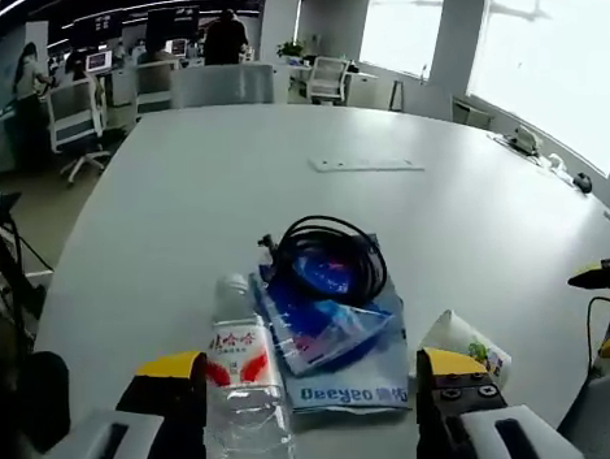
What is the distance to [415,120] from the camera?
3.694 feet

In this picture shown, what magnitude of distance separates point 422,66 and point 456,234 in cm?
351.0

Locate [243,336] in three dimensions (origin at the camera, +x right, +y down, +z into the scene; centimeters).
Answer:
(-4.4, 7.4, 17.9)

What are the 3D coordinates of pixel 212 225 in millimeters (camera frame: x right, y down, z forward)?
(-127, -6, 363)

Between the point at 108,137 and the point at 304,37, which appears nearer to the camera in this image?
the point at 108,137

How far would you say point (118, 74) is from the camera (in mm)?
3380

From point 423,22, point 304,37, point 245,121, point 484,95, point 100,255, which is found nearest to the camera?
point 100,255

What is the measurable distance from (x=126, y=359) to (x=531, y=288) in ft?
1.773

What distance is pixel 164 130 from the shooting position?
0.679 m

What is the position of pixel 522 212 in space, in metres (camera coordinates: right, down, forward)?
(0.545, -0.046, 0.531)

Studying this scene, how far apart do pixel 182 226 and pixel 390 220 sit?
1.018ft

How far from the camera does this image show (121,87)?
3.530 metres

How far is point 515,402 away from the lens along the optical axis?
0.586 ft

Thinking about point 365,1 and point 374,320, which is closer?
point 374,320

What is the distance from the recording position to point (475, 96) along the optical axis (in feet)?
7.367

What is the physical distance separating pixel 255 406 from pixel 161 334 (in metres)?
0.134

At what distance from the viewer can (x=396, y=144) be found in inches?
29.31

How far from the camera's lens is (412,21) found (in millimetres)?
2789

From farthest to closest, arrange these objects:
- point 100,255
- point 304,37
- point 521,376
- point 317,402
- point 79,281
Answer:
point 304,37 > point 100,255 > point 79,281 > point 521,376 > point 317,402

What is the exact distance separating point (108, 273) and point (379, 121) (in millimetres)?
982

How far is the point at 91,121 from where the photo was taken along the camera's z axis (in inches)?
64.54

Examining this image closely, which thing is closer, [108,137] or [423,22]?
[108,137]

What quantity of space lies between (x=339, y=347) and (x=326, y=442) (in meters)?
0.081
